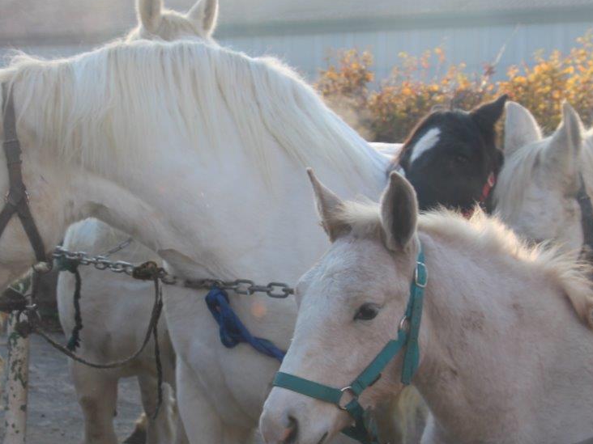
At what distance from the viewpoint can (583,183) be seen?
4.00 metres

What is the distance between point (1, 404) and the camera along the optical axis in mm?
8663

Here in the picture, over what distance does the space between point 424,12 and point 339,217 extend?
2252 cm

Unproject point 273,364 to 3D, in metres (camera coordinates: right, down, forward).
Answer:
(-0.07, 0.44, 3.11)

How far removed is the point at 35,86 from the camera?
10.6 feet

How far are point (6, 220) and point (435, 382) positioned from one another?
4.94 feet

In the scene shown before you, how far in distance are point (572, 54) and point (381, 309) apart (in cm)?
901

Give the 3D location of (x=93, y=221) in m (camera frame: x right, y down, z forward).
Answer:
(-0.95, 0.00, 4.61)

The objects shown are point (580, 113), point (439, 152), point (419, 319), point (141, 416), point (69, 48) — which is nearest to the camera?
point (419, 319)

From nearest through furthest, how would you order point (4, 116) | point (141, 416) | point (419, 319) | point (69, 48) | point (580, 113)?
point (419, 319)
point (4, 116)
point (141, 416)
point (580, 113)
point (69, 48)

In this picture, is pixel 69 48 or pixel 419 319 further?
pixel 69 48

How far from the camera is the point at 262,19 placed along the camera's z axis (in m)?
25.4

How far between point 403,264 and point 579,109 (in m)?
7.75

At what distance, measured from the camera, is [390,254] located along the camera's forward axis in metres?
2.43

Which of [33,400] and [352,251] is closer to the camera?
[352,251]

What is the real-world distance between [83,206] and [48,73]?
0.46 m

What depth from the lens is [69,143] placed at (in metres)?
3.19

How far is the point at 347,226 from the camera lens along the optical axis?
99.3 inches

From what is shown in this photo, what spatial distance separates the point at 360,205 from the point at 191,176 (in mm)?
797

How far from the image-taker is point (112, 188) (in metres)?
3.21

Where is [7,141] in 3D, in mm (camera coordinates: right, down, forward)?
(-931, -262, 3174)

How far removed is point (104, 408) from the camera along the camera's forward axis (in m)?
4.73

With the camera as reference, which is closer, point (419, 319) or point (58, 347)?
point (419, 319)
